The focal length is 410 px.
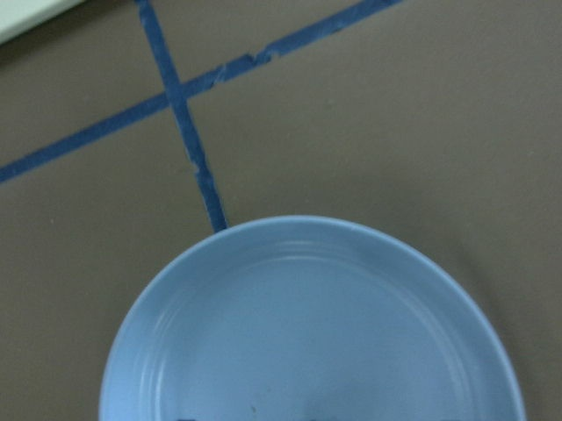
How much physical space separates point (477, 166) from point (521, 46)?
0.211 feet

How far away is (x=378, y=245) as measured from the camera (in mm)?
197

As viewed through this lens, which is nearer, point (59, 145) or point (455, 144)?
point (455, 144)

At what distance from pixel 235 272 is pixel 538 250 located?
0.499 feet

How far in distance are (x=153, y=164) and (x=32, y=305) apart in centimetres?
11.3

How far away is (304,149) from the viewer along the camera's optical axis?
0.725ft

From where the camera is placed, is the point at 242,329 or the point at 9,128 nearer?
the point at 242,329

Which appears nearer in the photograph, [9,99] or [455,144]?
[455,144]

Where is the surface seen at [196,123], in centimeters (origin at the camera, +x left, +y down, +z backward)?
(4.9, -4.9, -23.2)

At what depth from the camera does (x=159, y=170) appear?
0.769 ft

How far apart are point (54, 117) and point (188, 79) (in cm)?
8.8

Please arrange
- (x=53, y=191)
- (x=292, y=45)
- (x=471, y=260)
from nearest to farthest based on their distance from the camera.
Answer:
1. (x=471, y=260)
2. (x=292, y=45)
3. (x=53, y=191)

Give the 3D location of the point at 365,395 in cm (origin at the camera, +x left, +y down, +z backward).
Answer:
(-4.2, 9.4, -20.5)

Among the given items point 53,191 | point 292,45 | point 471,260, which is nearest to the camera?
point 471,260

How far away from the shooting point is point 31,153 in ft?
0.82

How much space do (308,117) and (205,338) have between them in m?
0.13

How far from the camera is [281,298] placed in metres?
0.21

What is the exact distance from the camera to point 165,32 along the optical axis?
9.35 inches

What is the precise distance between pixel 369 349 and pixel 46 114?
0.23 meters

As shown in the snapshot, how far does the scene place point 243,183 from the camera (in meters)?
0.23

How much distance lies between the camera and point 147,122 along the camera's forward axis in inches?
9.34

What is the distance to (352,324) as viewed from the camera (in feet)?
0.68

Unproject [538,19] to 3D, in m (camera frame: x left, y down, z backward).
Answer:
(-0.130, -0.096, -0.204)
